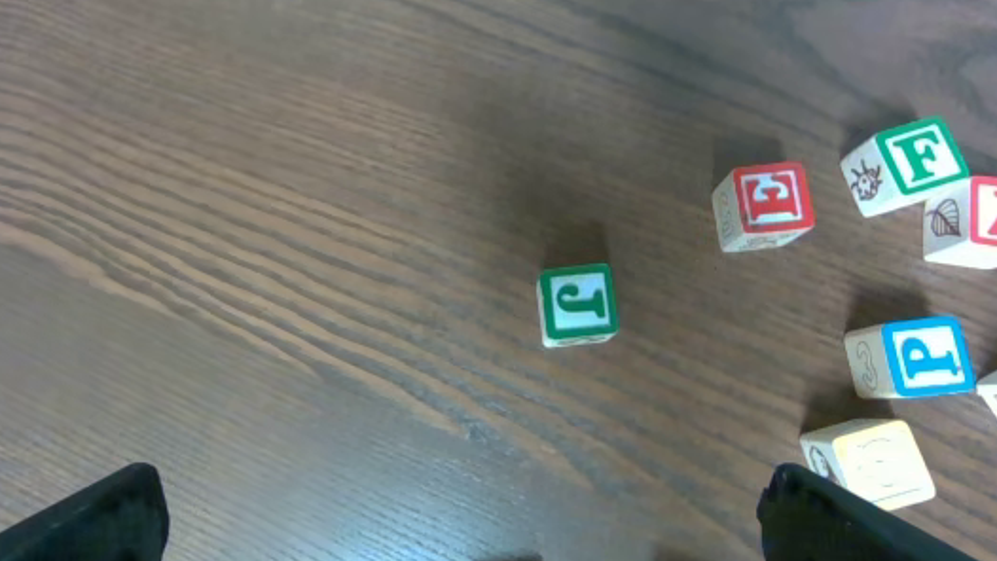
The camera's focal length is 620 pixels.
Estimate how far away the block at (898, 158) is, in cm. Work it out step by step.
Physical size ≈ 3.3 cm
Endpoints: (886, 131), (919, 201)
Size in pixels = √((919 - 886)² + (201 - 131)²) = 77 px
Distance from the camera = focal length × physical size / size in pixels = 620 × 3.3 / 77 = 26.6 cm
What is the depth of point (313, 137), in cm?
32.0
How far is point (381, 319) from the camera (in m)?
0.297
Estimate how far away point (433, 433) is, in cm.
28.4
